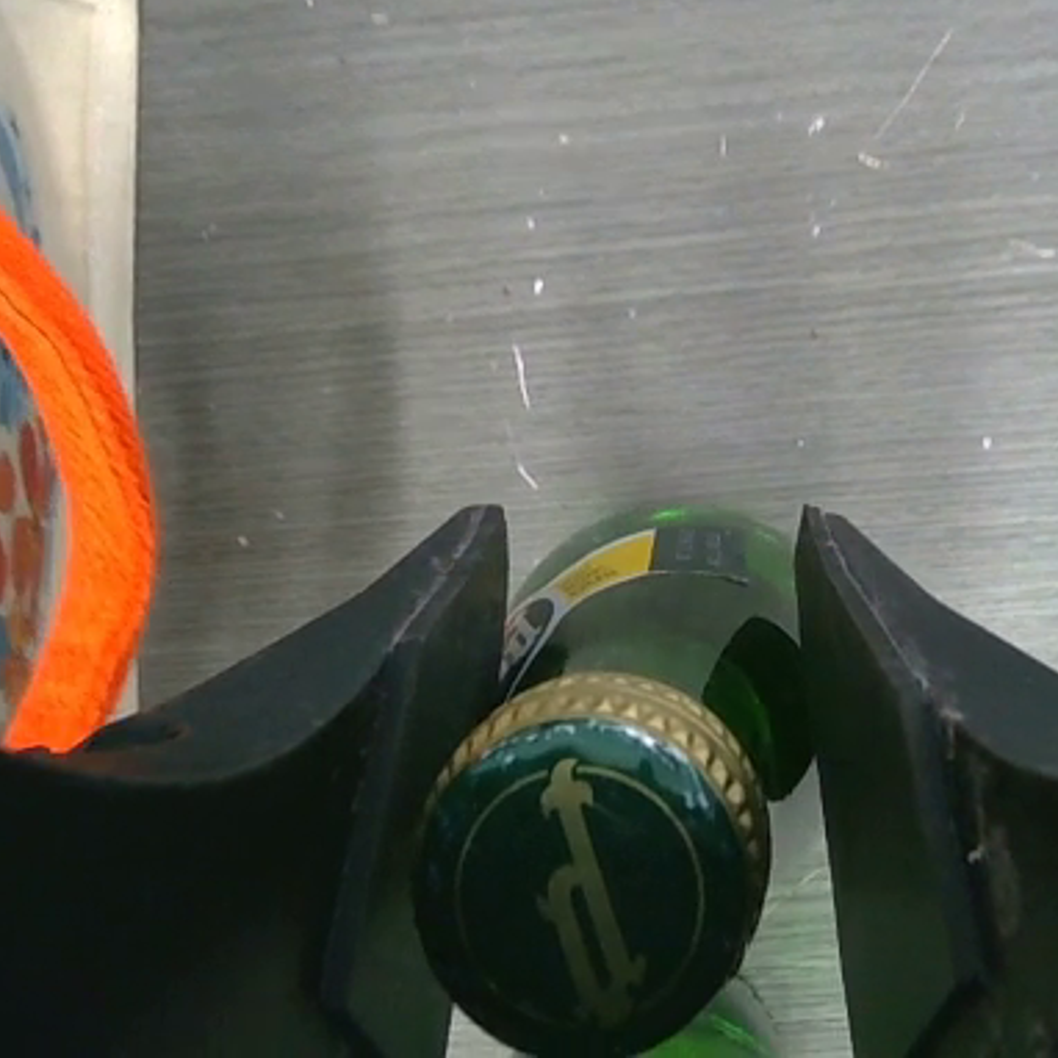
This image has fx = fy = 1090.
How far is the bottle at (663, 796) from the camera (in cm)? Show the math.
Actual size ≈ 2.8 cm
Opposite edges: (486, 720), (771, 843)
Apparent size = √((771 - 486)² + (843 - 720)²) = 310 px
Distance = focal length × actual size / apparent size = 1090 × 2.8 / 310 = 9.8 cm
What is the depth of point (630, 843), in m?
0.091
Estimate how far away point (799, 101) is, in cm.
29.5
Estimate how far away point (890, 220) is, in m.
0.290
